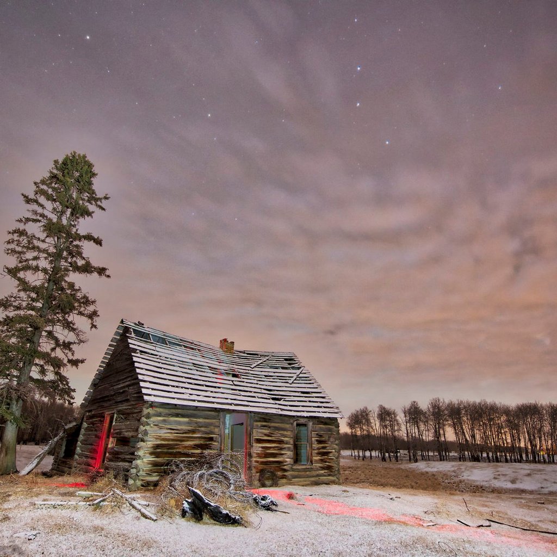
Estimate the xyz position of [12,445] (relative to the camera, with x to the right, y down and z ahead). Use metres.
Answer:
(-12.32, 7.72, 16.44)

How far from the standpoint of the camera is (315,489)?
14.8 meters

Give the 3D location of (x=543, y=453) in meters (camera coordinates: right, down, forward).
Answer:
(44.47, 29.48, 59.69)

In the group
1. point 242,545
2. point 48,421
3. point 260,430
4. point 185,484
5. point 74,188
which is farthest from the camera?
point 48,421

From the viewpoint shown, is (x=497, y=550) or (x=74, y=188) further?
(x=74, y=188)

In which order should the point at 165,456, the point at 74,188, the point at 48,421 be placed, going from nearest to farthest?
the point at 165,456
the point at 74,188
the point at 48,421

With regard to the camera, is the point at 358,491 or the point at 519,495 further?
the point at 519,495

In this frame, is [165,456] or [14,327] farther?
[14,327]

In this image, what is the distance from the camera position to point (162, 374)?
1467cm

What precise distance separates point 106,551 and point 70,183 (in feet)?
63.3

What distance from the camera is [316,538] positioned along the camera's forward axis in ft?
25.0

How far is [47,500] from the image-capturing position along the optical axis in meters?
8.87

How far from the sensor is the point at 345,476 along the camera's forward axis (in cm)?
2611

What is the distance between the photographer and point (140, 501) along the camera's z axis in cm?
919

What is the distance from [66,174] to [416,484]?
28.5 m

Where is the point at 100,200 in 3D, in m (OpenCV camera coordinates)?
(-10.54, -4.62, 21.02)

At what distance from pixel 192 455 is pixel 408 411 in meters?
64.6

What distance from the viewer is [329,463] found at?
1717 centimetres

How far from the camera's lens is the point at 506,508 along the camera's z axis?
13.7 metres

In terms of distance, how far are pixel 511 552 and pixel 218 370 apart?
13.6 metres

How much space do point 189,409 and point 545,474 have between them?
32670 mm

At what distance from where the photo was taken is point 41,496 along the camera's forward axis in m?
9.55

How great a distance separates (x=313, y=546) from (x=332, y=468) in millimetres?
11016
